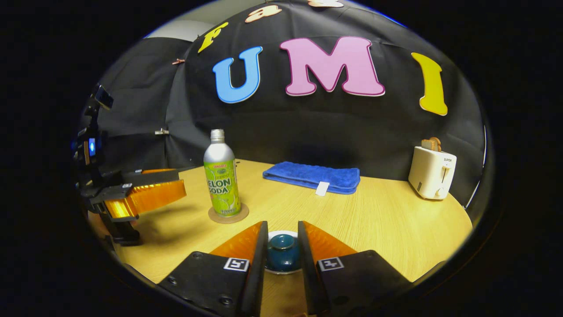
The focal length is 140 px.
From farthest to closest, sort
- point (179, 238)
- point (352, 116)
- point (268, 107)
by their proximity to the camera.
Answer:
1. point (268, 107)
2. point (352, 116)
3. point (179, 238)

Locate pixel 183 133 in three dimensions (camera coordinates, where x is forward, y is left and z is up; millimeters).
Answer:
(871, 764, 255)

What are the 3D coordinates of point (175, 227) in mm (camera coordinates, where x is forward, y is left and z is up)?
(214, 243, -168)

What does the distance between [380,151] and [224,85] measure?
845 mm

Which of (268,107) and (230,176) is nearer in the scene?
(230,176)

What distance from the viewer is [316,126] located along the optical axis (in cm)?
52.0

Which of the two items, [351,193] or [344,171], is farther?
[344,171]

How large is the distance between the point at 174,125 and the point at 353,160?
47.98 inches

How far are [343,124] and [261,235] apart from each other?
0.486 metres

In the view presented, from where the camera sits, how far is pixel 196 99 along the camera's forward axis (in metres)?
0.804

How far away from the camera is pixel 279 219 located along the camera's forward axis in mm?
287

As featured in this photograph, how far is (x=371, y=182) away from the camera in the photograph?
448 mm

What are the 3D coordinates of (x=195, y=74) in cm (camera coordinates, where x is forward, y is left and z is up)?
(72.0, 68.0, 77.7)

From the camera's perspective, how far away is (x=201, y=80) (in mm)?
709

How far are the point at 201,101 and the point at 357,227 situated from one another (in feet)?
3.635

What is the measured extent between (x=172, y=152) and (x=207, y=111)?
0.505 metres

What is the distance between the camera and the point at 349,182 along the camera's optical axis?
0.416 m

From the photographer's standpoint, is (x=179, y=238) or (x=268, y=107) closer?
(x=179, y=238)

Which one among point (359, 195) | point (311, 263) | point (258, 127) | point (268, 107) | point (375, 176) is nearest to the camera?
point (311, 263)

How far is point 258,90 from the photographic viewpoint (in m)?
0.566

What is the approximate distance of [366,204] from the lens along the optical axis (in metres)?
0.312

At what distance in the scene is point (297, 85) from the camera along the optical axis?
0.476 metres

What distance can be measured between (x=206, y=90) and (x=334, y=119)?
2.701ft
